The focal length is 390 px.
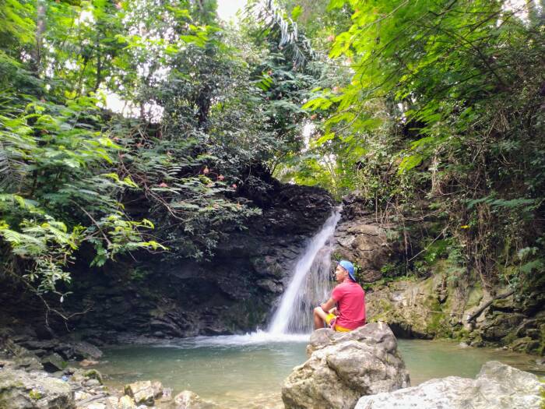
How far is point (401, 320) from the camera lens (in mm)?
8516

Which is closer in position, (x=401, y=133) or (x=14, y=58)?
(x=14, y=58)

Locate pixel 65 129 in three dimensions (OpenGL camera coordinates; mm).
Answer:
(-3133, 1133, -5836)

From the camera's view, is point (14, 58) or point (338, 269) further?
point (14, 58)

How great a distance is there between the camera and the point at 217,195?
32.0 ft

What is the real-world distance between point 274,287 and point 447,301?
4800 millimetres

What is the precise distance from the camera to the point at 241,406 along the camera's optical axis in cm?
442

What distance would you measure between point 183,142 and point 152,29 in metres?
3.03

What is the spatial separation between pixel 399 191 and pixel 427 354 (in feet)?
15.2

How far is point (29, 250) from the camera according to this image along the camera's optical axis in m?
4.81

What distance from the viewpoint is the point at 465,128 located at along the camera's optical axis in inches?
234

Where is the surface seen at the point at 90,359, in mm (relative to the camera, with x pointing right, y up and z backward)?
(-3544, -3021, -7508)

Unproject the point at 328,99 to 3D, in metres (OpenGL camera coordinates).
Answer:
(0.66, 1.25, -4.59)

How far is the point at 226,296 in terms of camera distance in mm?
11508

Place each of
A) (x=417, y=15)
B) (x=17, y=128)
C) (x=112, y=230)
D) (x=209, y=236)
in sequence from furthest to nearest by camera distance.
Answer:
1. (x=209, y=236)
2. (x=112, y=230)
3. (x=17, y=128)
4. (x=417, y=15)

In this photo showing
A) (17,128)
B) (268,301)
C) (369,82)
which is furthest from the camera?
(268,301)

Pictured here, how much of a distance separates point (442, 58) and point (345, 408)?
3.97m

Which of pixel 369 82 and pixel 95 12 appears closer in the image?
pixel 369 82

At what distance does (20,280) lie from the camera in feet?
22.1

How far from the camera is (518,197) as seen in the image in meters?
6.61

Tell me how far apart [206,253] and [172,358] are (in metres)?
3.91

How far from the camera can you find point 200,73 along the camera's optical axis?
9.19 meters

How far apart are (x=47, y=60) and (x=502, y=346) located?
10.9 m
